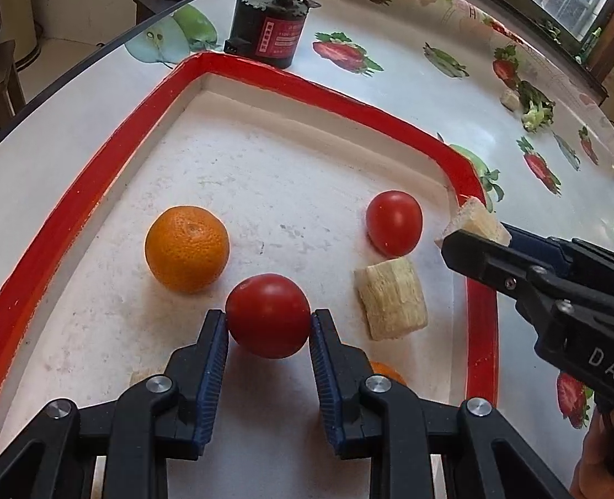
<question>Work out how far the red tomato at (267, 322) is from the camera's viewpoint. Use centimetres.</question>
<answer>11.4 cm</answer>
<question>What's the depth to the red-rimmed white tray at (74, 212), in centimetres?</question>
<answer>11.8 cm</answer>
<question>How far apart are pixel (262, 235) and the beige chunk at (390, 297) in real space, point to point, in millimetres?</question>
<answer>68 mm</answer>
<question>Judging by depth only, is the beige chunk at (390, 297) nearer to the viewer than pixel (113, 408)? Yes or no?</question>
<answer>no</answer>
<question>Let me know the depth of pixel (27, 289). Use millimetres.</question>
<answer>96 mm</answer>
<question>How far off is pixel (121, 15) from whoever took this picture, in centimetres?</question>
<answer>114.9 cm</answer>
